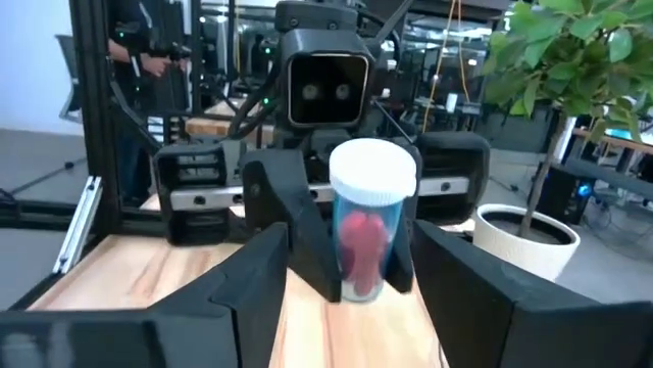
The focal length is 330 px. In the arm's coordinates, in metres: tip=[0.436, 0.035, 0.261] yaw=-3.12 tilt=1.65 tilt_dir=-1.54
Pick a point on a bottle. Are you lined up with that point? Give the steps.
Bottle: pixel (369, 230)
Where the gripper would land if lowered straight down: (355, 238)
Error right in the image ~ 0.003 m
Error up in the image ~ -0.003 m
Image right, in the arm's axes = (cos(yaw), sin(yaw)) = (cos(-3.12), sin(-3.12)) = (-1.000, -0.022)
Image up, in the arm's axes = (-sin(yaw), cos(yaw)) = (0.022, -1.000)
Move = error right * image right + error up * image up = 0.003 * (-1.000, -0.022) + (-0.003) * (0.022, -1.000) = (-0.003, 0.003) m
New position = tip + move = (0.436, 0.035) + (-0.003, 0.003) = (0.433, 0.038) m
Length of the move = sqrt((-0.003)**2 + 0.003**2) = 0.004 m
Lined up (within 0.02 m)? 0.004 < 0.02, so yes
